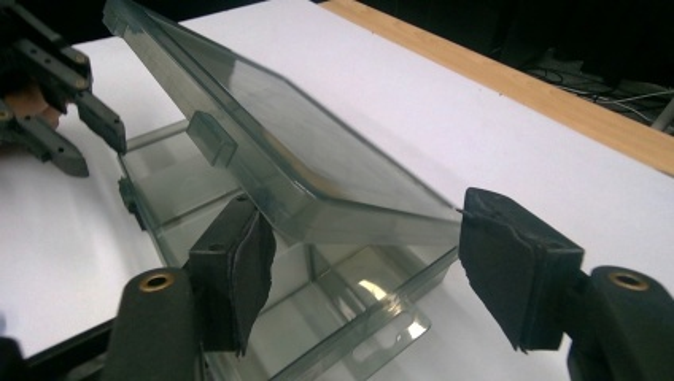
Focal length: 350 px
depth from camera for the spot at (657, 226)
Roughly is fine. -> It's roughly 9 inches from the lens.
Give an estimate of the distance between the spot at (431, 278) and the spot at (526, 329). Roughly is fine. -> I'd say 4 inches.
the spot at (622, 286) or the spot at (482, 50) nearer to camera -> It looks like the spot at (622, 286) is nearer.
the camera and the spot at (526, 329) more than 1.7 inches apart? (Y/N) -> Y.
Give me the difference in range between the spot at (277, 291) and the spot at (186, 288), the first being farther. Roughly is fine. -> That's about 5 inches.
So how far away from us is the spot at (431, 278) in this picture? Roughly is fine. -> Approximately 7 inches.
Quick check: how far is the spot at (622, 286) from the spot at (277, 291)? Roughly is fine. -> Straight line: 6 inches.
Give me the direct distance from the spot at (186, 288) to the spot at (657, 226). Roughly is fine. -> The distance is about 12 inches.
